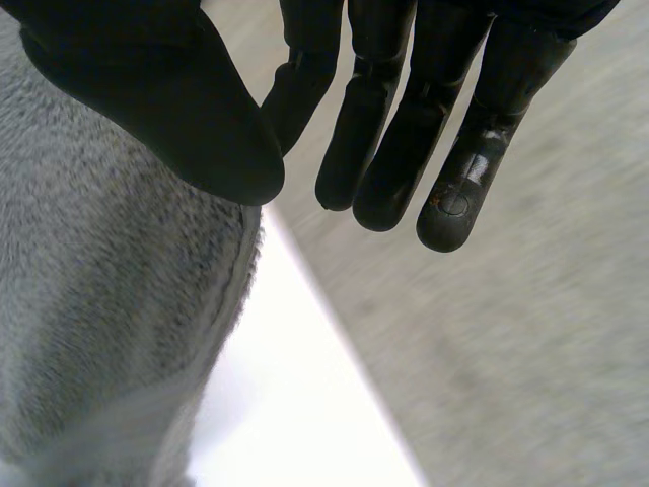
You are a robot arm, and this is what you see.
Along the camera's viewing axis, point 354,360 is 73.2 cm out.
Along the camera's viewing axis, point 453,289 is 65.7 cm out.
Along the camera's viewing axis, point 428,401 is 67.8 cm out.
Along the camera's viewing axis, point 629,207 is 54.4 cm out.
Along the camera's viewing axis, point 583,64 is 56.7 cm out.
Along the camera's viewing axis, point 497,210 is 62.4 cm out.
